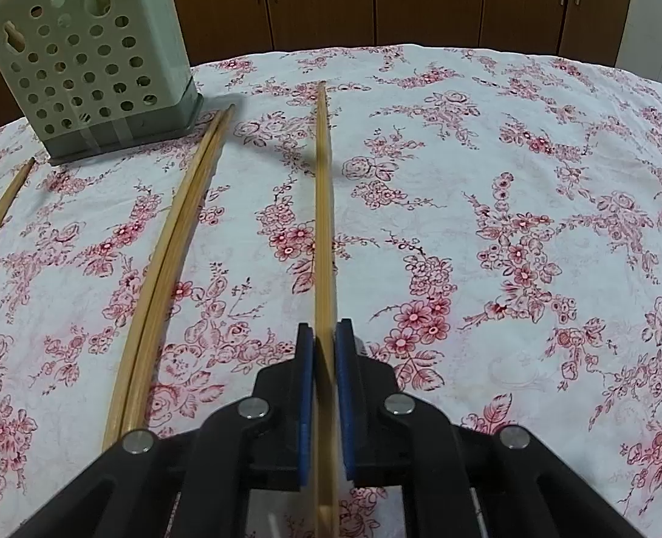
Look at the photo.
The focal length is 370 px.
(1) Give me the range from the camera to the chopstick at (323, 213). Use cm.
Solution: ~17 cm.
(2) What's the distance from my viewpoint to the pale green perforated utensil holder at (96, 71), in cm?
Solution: ~17 cm.
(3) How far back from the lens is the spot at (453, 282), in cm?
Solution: ~14 cm.
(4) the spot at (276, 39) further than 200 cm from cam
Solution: No.
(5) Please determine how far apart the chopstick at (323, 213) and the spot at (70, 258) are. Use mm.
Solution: ~136 mm.
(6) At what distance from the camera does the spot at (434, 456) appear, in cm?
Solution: ~6 cm.
